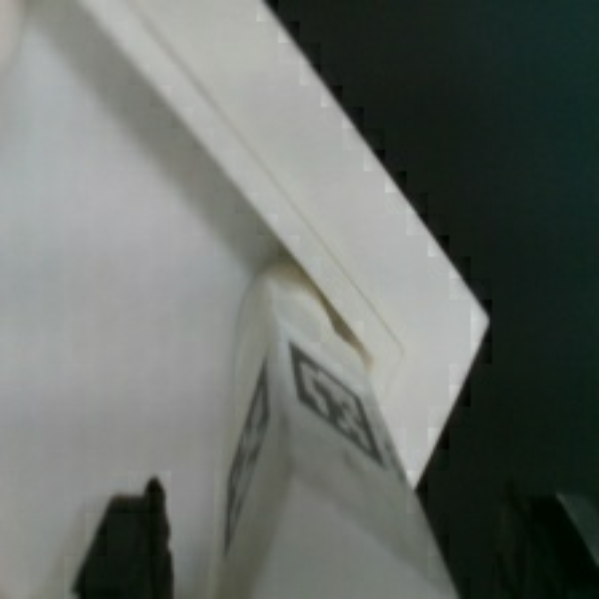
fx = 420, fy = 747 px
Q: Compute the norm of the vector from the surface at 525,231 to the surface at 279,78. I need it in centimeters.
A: About 10.3 centimeters, straight-line.
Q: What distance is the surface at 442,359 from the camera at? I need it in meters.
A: Approximately 0.134 meters.
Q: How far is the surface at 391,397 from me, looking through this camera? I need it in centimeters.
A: About 13.4 centimeters.
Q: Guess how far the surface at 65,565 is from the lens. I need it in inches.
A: Around 6.1 inches.
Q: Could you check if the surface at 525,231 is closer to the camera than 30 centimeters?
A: yes
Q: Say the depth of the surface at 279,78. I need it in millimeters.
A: Around 115 millimeters.
